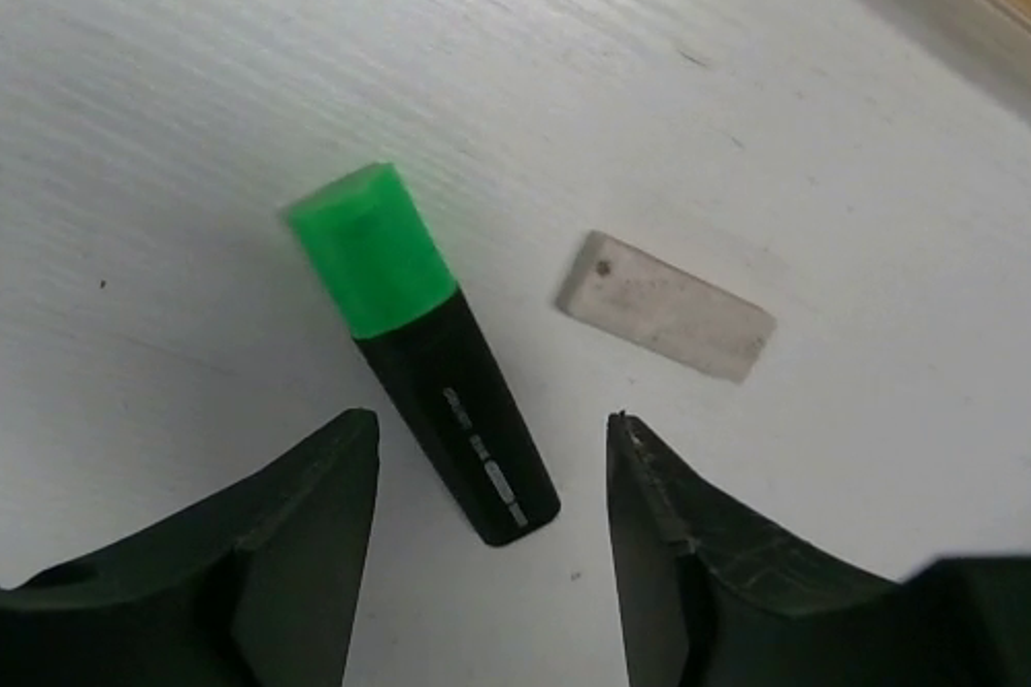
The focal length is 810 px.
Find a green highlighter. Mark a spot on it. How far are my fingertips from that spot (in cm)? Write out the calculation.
Where the fingertips would meet: pixel (487, 429), depth ≈ 14.9 cm
Green highlighter: pixel (359, 227), depth ≈ 17.2 cm
Forward = object depth - fingertip depth = 17.2 - 14.9 = 2.3 cm
Right of the fingertips ≈ -2.8 cm
Down from the fingertips ≈ -4.0 cm
Distance = √(forward² + right² + down²) = √(2.3² + (-2.8)² + (-4.0)²) = 5.4 cm
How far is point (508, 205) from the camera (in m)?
0.19
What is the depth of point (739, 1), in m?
0.19
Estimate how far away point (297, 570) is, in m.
0.10
